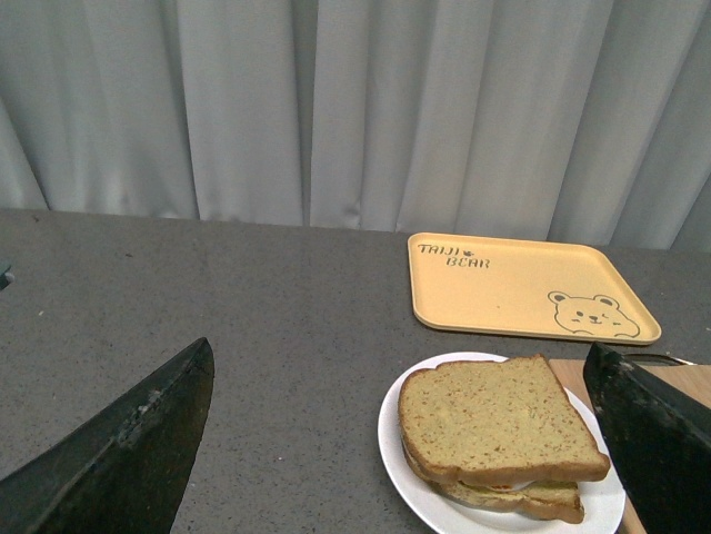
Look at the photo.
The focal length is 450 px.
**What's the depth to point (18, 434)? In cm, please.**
In camera coordinates, point (18, 434) has a depth of 38.9 centimeters.

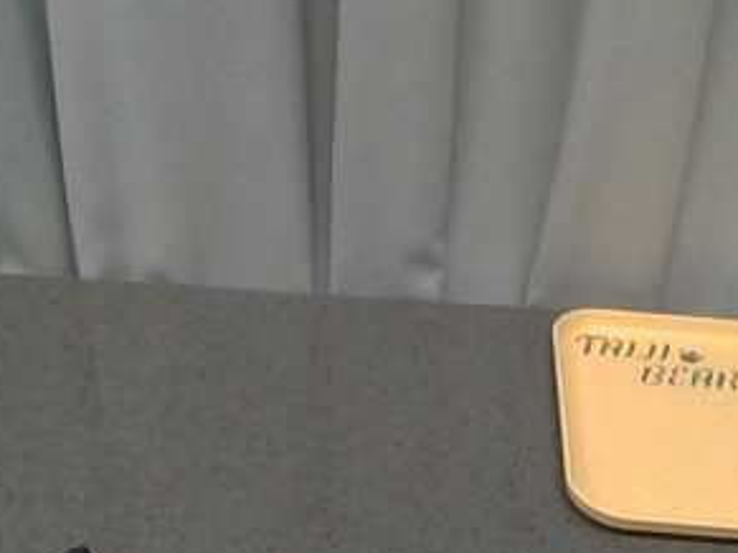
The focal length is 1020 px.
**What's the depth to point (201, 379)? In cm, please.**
In camera coordinates, point (201, 379) has a depth of 64.5 centimeters.

